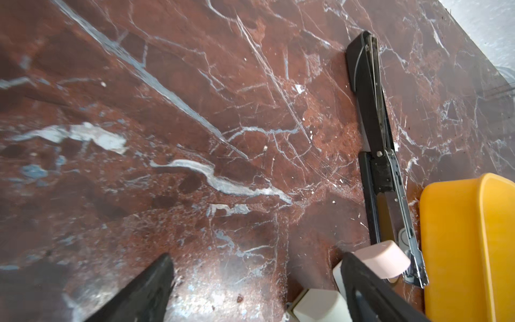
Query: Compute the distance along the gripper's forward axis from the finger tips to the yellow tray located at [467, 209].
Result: 101 mm
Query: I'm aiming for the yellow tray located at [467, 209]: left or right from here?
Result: Right
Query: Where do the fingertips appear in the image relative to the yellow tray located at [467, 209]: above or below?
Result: Below
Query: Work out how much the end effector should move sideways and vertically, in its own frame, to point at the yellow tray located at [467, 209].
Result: Right by 251 mm; down by 56 mm
